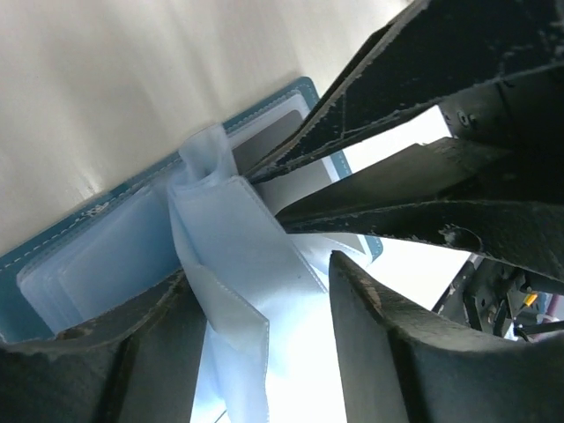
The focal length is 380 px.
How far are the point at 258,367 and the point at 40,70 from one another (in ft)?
0.38

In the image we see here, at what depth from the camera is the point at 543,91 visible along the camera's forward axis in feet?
0.27

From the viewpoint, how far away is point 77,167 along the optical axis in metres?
0.12

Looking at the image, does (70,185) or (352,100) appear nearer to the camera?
(352,100)

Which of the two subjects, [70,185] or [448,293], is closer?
[70,185]

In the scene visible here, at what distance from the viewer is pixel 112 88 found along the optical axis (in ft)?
0.42

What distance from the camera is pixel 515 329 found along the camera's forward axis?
359 mm

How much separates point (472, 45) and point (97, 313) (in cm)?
12.1

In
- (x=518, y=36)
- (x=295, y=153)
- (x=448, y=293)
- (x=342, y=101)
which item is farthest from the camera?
(x=448, y=293)

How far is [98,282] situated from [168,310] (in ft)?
0.13

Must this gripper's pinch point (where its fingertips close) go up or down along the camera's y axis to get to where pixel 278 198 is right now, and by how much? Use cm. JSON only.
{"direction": "up", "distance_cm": 2.5}

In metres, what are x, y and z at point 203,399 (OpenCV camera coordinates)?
(-0.031, 0.073, 0.147)

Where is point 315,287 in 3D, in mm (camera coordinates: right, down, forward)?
(12, 28, 140)

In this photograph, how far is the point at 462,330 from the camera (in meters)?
0.08

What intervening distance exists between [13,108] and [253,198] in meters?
0.08

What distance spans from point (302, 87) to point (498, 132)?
96 mm

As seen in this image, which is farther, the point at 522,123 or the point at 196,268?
the point at 196,268

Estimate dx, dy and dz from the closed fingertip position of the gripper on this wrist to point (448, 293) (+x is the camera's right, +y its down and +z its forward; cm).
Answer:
(12.8, 4.1, 13.2)

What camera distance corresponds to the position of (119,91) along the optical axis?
0.13 meters

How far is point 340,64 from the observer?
0.20 meters

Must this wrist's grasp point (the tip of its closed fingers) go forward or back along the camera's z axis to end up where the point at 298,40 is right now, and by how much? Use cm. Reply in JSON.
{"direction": "forward", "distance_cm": 3.0}

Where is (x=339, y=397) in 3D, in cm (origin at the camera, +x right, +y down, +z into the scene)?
(3.2, 10.2, 21.0)

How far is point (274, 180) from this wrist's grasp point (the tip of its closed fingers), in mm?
39

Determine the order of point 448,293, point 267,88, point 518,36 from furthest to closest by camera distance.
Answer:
point 448,293 → point 267,88 → point 518,36

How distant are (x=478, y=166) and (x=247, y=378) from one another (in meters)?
0.10

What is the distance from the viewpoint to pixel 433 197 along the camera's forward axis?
0.10 meters

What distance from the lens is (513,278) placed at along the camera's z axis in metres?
0.34
